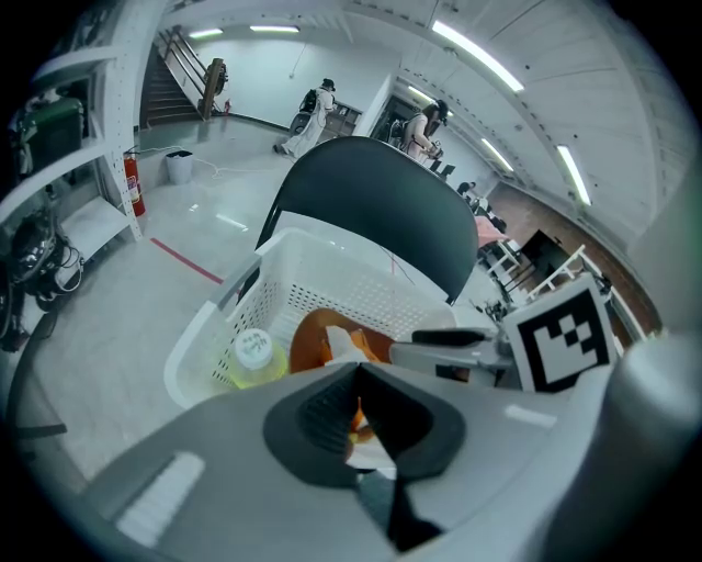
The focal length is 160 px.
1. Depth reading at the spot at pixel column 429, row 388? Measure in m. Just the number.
0.067
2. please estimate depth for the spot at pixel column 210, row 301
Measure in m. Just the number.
0.124
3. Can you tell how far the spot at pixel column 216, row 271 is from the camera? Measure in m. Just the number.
0.724
